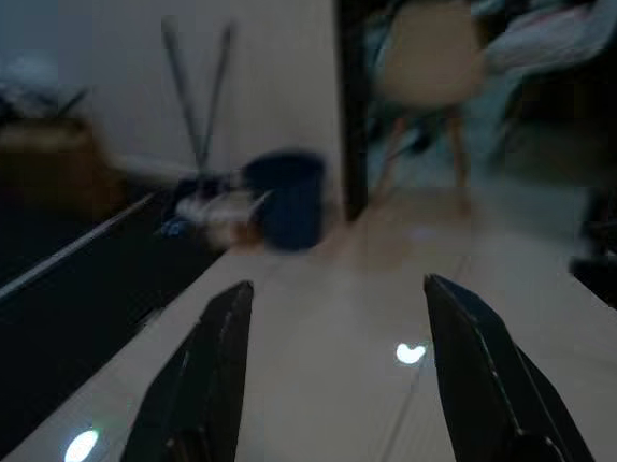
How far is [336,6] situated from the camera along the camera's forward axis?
3.885 ft

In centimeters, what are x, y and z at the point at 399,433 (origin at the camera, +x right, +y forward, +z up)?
(18.9, 90.7, -42.2)

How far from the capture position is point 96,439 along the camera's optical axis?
938 mm

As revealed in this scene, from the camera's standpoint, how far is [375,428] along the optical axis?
3.013 ft

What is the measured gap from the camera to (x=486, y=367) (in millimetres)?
77

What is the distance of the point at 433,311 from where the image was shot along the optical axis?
11.0 cm

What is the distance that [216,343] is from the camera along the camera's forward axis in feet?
0.271

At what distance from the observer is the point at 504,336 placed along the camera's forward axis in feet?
0.271

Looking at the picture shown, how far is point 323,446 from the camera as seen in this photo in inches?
35.37

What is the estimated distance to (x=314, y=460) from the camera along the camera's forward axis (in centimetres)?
87.7

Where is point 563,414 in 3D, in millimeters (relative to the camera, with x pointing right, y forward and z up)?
(42, 72, -30)
